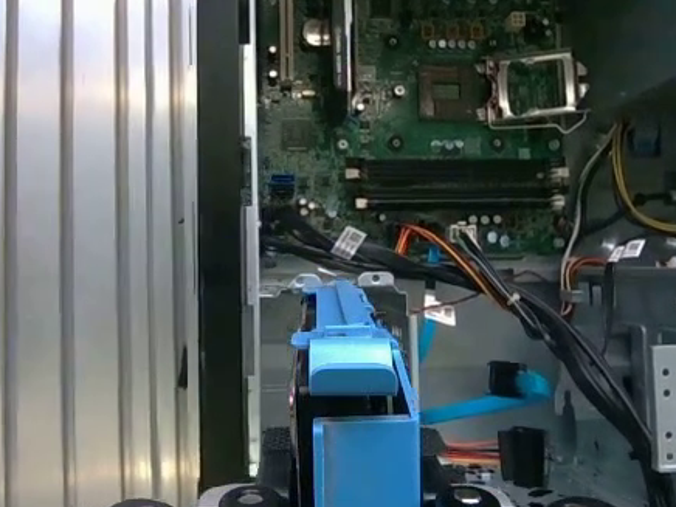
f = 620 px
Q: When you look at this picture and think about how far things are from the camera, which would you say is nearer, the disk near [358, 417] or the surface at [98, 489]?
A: disk near [358, 417]
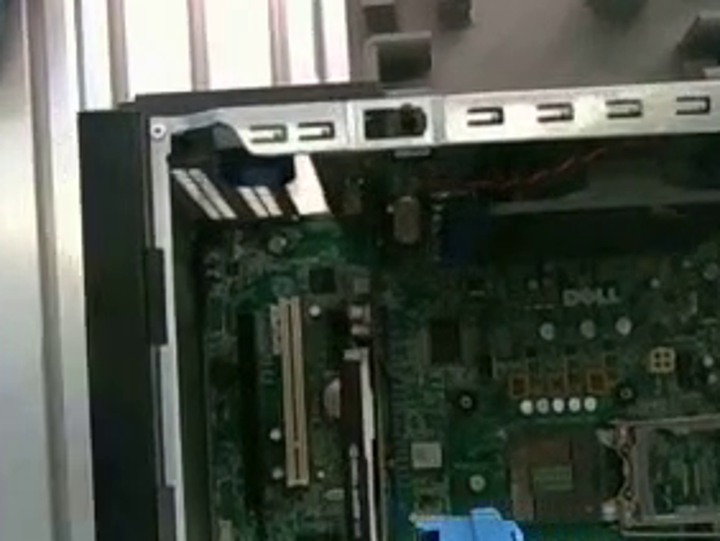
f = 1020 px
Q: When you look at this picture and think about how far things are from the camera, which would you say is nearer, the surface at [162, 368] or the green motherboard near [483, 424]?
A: surface at [162, 368]
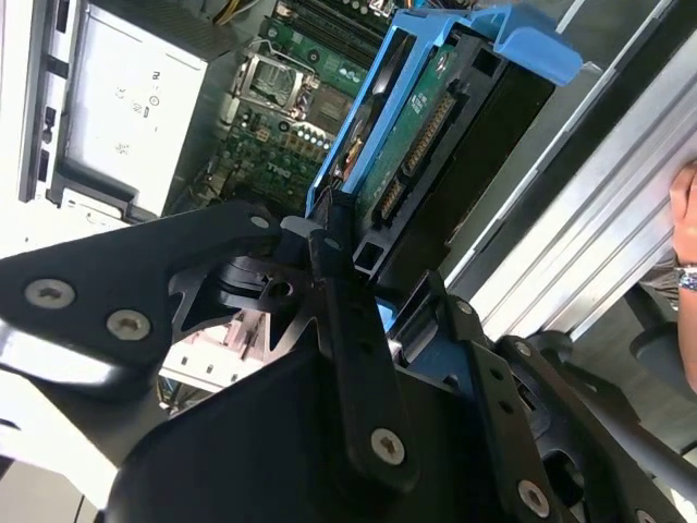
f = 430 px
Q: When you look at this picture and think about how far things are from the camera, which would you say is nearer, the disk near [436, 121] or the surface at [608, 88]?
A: disk near [436, 121]
